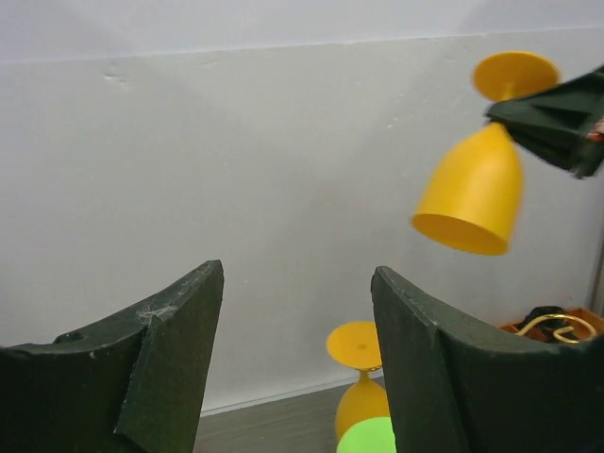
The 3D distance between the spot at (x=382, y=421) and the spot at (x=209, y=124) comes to 42.8 centimeters.
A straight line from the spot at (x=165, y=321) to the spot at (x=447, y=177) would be 27.6 centimeters long.
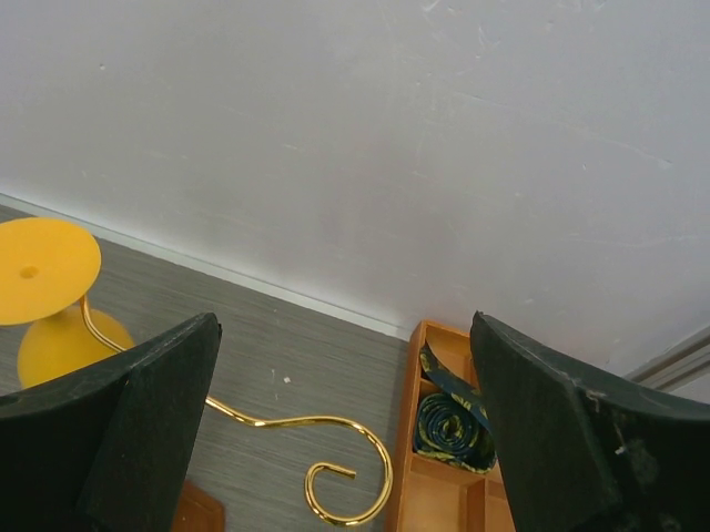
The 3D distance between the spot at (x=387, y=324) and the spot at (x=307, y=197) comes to 21.6 centimeters.
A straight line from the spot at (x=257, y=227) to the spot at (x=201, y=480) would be 28.2 centimeters long.
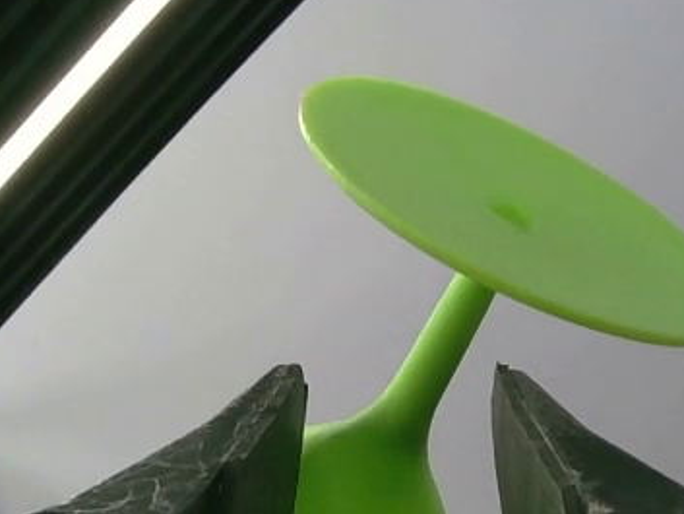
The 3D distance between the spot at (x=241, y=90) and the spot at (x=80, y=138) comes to 187.4 centimeters.
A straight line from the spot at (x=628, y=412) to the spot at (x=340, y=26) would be 47.3 centimeters long.
